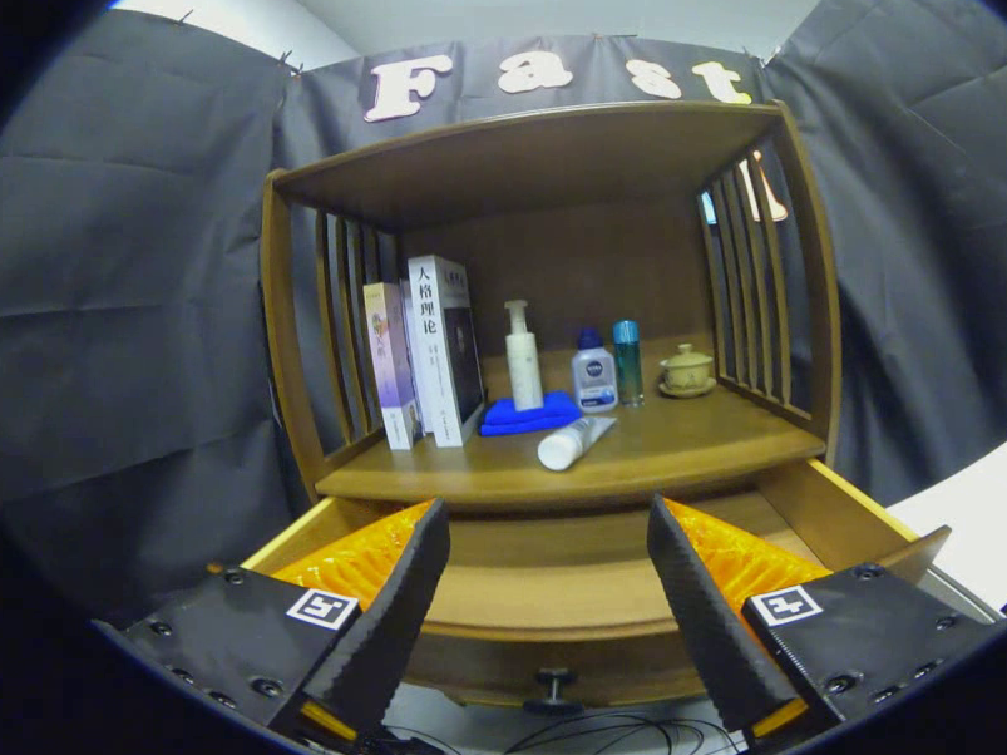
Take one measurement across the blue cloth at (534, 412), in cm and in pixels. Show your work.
Physical span ≈ 12.6 cm
Edge pixels: (484, 419), (577, 407)
Span in the image = √((577 − 484)² + (419 − 407)²) = 94 px
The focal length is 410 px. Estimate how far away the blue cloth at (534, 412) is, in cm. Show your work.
Distance = focal length × physical span ÷ span in the image = 410 × 12.6 ÷ 94 = 55.0 cm
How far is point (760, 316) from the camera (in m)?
0.47
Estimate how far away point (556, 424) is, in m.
0.54
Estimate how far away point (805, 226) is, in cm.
32.5
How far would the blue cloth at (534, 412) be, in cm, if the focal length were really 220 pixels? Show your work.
Distance = focal length × physical span ÷ span in the image = 220 × 12.6 ÷ 94 = 29.5 cm
